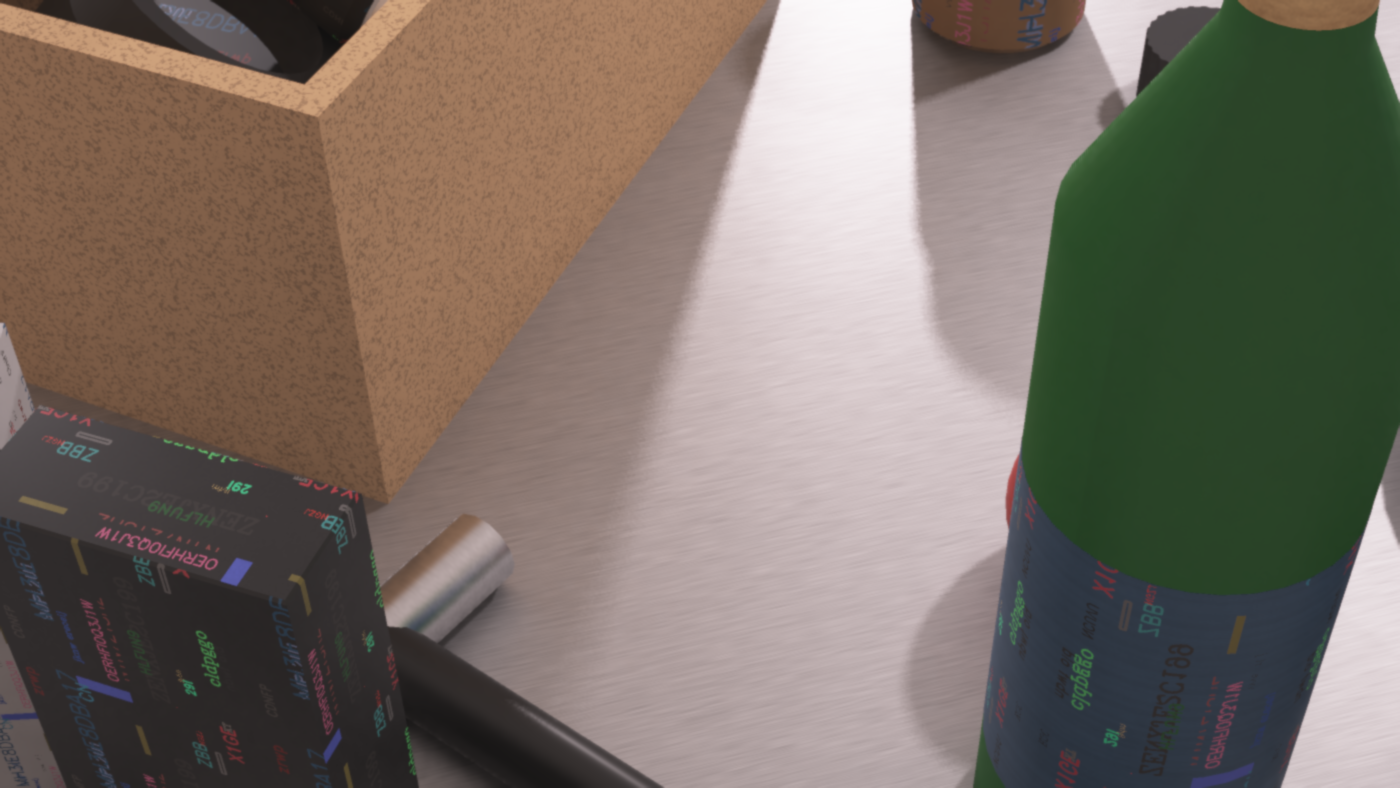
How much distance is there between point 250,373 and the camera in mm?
693

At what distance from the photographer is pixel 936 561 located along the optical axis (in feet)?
2.255

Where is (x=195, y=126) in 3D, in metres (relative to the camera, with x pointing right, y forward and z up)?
(-0.157, 0.618, 0.083)

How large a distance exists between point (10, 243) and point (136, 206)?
7.3 centimetres

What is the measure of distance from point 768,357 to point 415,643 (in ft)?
0.648

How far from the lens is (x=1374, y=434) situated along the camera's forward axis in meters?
0.450

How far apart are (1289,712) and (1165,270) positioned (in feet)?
0.521

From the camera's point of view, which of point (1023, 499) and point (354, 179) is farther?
point (354, 179)

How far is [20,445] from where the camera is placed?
0.487m

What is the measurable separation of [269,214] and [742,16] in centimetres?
34.2

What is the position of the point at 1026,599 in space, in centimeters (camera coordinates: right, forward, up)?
(8.5, 52.0, -5.4)

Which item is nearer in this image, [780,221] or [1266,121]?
[1266,121]

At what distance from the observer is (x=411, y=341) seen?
2.267ft

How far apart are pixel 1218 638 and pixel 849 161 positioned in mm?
401

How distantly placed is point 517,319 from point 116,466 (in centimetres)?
30.1

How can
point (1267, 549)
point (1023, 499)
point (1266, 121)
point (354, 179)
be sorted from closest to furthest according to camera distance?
1. point (1266, 121)
2. point (1267, 549)
3. point (1023, 499)
4. point (354, 179)

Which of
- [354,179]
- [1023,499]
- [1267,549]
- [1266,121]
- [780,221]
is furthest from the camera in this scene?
[780,221]

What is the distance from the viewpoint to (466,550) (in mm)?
660

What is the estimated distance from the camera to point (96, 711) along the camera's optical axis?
518 mm

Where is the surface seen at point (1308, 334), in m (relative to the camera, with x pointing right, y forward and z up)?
(0.128, 0.419, 0.013)

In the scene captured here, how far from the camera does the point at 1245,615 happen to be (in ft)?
1.575

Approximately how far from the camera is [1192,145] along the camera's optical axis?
418 mm

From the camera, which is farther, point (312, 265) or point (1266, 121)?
point (312, 265)
